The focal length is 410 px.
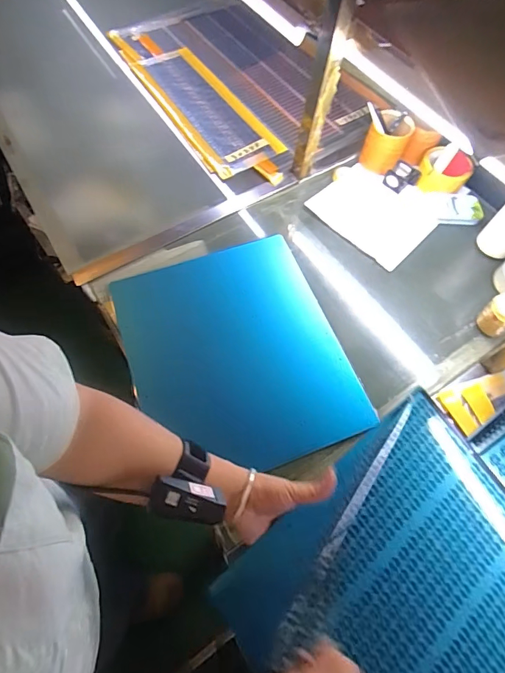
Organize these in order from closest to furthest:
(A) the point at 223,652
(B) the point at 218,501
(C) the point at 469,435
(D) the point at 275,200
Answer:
1. (B) the point at 218,501
2. (C) the point at 469,435
3. (D) the point at 275,200
4. (A) the point at 223,652

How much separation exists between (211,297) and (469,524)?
0.50m

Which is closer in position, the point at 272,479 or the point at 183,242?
the point at 272,479

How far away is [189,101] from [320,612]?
99.3cm

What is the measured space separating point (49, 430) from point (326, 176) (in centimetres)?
74.8

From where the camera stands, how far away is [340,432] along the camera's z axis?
0.65 metres

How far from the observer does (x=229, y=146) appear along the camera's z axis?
2.825 feet

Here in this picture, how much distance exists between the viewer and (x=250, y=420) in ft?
2.27

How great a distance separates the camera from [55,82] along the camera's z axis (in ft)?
3.53

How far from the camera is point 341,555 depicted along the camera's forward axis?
0.52m

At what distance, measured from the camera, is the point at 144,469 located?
0.42m

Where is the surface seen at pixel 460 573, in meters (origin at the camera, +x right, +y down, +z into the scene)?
(0.254, 0.287, 0.556)

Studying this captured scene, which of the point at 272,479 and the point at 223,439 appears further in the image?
the point at 223,439

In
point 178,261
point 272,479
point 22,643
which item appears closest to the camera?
point 22,643

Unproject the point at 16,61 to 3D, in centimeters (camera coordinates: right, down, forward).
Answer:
(-64.8, -75.6, 103.3)

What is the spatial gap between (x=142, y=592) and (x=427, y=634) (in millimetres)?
909

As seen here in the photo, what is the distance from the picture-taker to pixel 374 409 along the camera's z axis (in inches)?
26.12

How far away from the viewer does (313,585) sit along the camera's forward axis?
51.1 centimetres

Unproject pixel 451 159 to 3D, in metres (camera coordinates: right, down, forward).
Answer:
(0.409, -0.368, 0.831)

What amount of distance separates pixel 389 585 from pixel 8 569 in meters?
0.45

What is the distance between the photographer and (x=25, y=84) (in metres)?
1.04

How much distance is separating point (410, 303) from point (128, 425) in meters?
0.55

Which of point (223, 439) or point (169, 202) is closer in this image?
point (223, 439)
